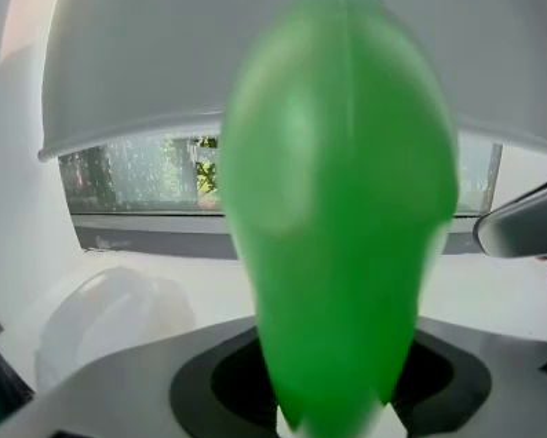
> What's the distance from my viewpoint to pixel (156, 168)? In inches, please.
About 17.9 inches
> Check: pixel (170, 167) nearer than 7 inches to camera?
Nope
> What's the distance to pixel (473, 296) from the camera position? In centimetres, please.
About 19.2 centimetres
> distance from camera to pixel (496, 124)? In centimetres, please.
About 11.6 centimetres
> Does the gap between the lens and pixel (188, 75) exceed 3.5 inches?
Yep
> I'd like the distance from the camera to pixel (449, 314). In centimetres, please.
About 18.3 centimetres
